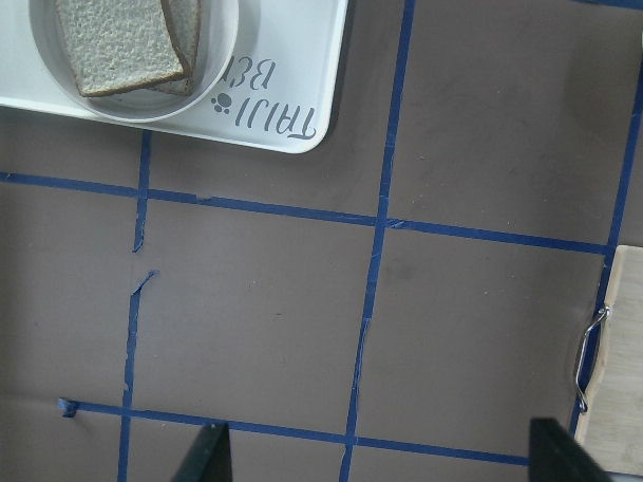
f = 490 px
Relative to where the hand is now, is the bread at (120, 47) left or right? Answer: left
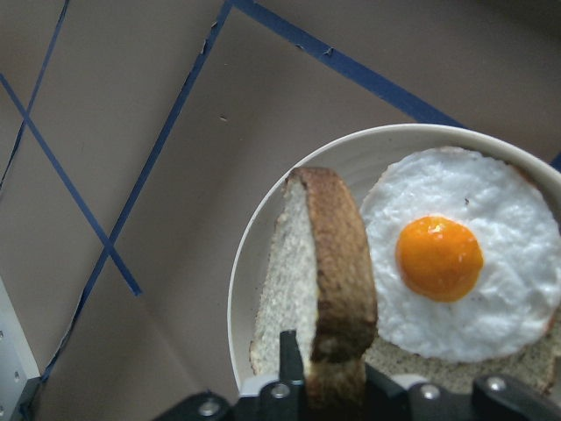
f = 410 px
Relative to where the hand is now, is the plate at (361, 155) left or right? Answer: right
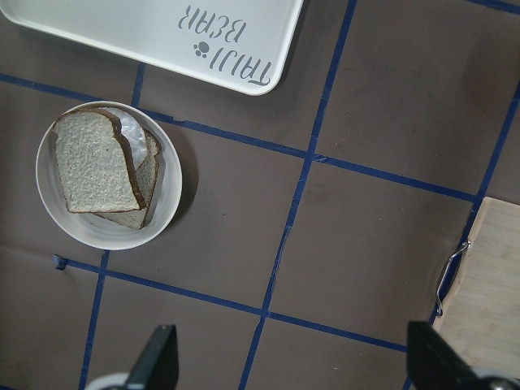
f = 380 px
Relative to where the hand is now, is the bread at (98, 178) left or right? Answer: left
